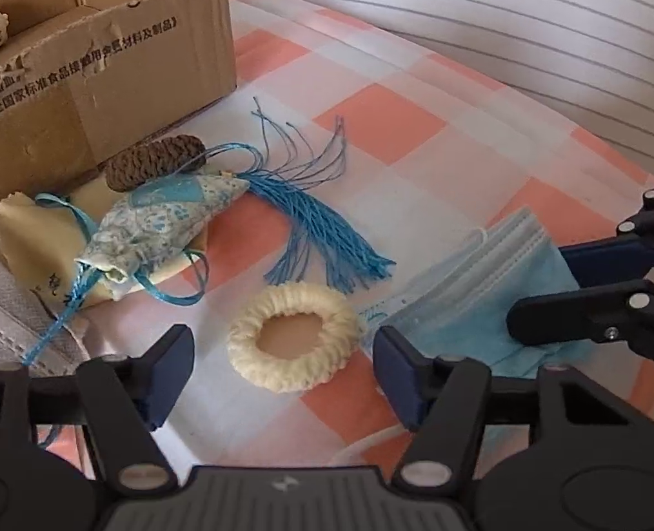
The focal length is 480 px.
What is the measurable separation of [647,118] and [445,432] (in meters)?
0.459

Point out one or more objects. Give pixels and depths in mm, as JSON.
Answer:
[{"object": "blue tassel", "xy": [323, 234], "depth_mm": 205}, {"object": "cream scrunchie", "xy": [295, 337], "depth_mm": 169}, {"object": "brown scrunchie", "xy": [155, 163], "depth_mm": 191}, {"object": "floral pouch", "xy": [162, 227], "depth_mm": 169}, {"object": "cardboard box", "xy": [136, 92], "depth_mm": 214}]

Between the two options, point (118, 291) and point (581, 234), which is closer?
point (118, 291)

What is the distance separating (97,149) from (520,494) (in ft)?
0.754

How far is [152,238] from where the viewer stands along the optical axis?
167mm

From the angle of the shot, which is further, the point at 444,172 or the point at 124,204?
the point at 444,172

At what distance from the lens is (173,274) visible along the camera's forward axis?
18.7cm

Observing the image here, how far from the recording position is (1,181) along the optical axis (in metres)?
0.181

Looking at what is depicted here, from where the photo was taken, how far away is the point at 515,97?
28.5 centimetres

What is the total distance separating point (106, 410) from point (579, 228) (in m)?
0.218

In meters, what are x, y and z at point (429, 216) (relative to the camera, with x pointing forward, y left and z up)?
(0.215, -0.047, 0.022)

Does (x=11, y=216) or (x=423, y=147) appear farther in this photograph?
(x=423, y=147)

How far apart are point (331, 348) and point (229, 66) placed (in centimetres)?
17.6

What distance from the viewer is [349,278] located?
0.632 ft

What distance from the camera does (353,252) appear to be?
200mm

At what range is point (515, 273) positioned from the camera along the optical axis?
0.544 feet

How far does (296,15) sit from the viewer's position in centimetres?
35.0

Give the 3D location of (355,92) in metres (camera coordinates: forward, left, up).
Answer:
(0.276, -0.018, 0.103)
